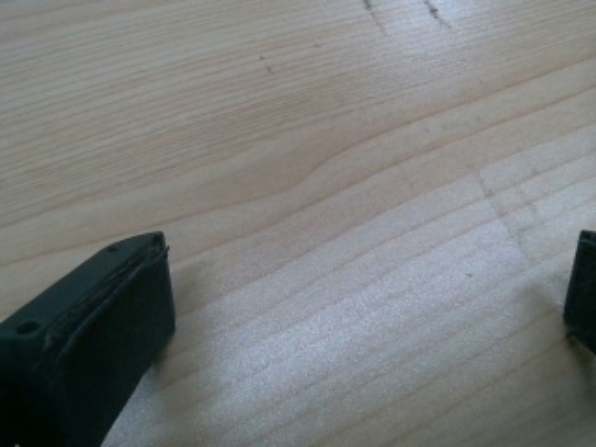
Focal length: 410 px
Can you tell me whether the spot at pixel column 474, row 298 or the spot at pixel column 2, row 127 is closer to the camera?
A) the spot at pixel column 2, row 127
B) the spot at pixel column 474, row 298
B)
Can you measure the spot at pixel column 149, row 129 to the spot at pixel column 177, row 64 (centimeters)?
2.7 cm
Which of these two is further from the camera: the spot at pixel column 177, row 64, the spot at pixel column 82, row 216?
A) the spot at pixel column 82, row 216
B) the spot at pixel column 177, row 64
B)
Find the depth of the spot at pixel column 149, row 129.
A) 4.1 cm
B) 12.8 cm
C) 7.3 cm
B)
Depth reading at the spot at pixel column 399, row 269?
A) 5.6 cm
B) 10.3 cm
B)
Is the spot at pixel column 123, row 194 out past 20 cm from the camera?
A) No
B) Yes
A)
